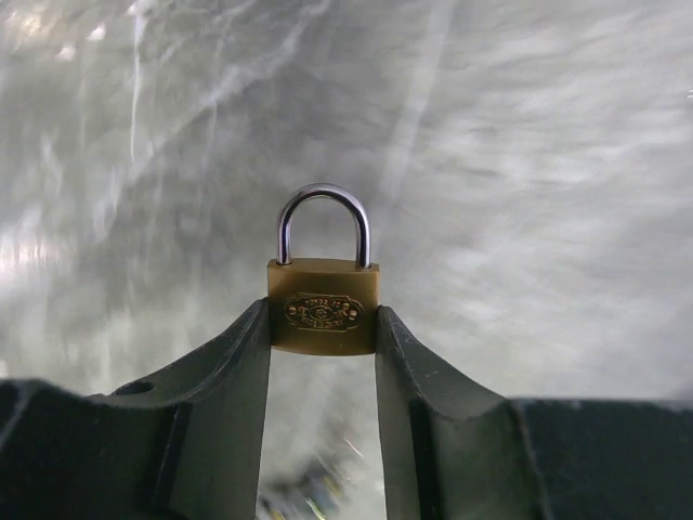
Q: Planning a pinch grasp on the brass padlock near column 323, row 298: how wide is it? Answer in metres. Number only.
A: 0.035
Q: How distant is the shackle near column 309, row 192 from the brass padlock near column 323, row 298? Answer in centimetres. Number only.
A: 3.4
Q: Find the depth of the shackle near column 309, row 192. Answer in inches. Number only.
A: 5.2
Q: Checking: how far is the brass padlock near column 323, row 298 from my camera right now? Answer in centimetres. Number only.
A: 13.7
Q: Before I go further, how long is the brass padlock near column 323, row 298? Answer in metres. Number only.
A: 0.056
